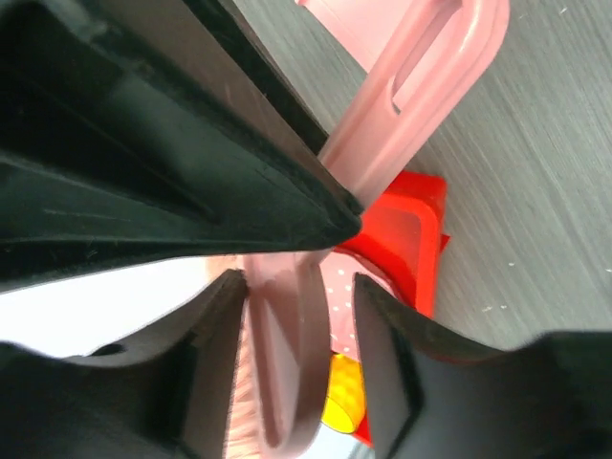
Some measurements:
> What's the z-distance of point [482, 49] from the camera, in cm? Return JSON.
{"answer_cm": 7.1}
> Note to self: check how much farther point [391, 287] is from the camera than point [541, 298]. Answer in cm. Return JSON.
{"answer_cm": 8.0}
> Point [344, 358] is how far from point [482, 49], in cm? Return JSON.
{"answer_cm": 54.2}
